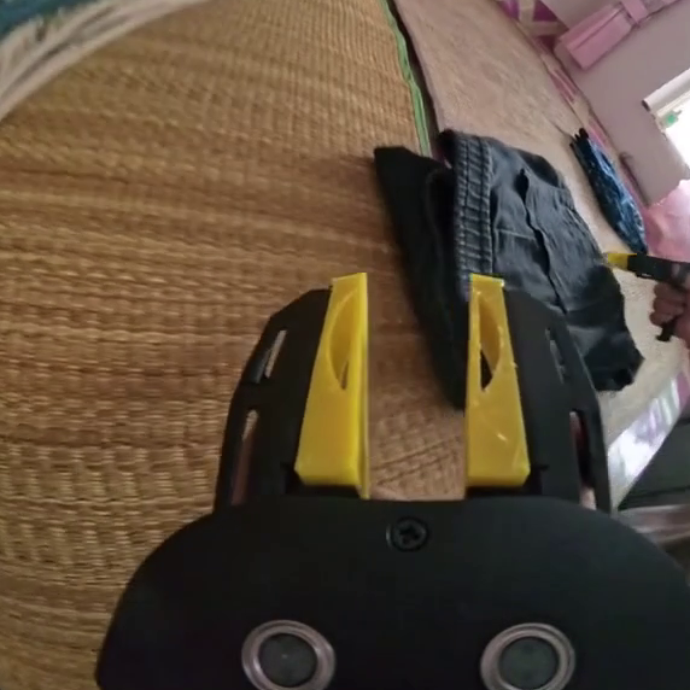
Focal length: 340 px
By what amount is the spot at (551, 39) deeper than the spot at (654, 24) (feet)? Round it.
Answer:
4 feet
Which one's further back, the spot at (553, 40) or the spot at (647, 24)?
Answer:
The spot at (553, 40)
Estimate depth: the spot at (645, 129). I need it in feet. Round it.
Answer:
7 feet
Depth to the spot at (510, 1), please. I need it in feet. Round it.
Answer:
7 feet
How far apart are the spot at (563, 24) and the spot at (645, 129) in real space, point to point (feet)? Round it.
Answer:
6 feet
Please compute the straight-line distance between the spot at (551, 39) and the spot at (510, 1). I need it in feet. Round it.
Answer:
3 feet
